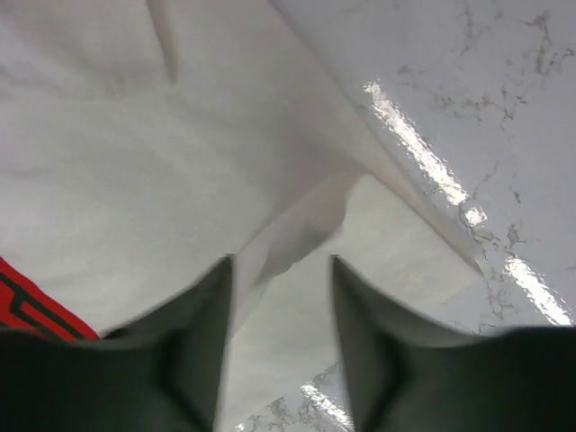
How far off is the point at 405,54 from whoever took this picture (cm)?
~15.2 cm
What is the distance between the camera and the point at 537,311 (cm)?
~19.8 cm
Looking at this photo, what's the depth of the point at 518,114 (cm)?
~15.7 cm
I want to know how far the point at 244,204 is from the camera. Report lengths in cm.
~18.8 cm
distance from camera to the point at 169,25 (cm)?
~15.7 cm
